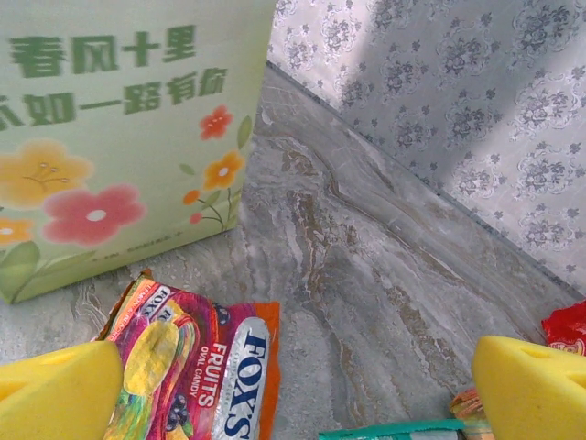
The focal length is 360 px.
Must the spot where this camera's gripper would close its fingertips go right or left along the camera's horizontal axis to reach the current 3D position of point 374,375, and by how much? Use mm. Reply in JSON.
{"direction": "right", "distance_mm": 76}

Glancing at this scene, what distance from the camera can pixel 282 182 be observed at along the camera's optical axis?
1.508 feet

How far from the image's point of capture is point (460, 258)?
0.47 m

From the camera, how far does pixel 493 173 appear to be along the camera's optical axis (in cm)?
49.4

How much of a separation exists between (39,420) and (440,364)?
1.234 ft

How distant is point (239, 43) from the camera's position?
0.711ft

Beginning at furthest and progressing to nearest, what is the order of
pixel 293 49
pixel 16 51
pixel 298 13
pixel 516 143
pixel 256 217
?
pixel 293 49 → pixel 298 13 → pixel 516 143 → pixel 256 217 → pixel 16 51

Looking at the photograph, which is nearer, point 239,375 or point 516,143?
point 239,375

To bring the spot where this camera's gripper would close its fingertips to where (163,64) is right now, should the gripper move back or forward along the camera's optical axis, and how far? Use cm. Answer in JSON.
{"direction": "forward", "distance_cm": 10.6}

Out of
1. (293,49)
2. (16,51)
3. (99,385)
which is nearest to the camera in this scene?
(99,385)

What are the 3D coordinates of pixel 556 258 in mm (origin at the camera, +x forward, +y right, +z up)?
(495, 366, -53)

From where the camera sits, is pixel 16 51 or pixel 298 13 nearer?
pixel 16 51

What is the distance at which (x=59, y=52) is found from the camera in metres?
0.17

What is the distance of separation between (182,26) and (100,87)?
0.180ft

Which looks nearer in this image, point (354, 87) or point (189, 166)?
point (189, 166)

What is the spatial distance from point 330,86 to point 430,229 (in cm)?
28.6

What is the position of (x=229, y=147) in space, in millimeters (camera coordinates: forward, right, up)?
(286, -52, 59)

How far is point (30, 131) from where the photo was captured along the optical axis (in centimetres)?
18.6

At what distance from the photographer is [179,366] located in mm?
259

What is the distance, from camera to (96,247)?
11.37 inches

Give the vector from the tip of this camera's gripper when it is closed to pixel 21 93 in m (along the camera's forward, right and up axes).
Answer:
(0.077, -0.132, 0.096)

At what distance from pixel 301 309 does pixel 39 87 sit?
10.91 inches

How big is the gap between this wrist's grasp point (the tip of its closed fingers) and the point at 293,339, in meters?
0.26

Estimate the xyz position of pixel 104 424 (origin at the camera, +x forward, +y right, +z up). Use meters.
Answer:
(0.087, -0.047, -0.050)

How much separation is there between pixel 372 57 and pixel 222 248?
1.180ft

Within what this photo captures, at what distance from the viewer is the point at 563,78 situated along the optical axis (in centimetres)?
39.6

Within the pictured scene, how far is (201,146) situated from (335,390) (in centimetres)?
24.1
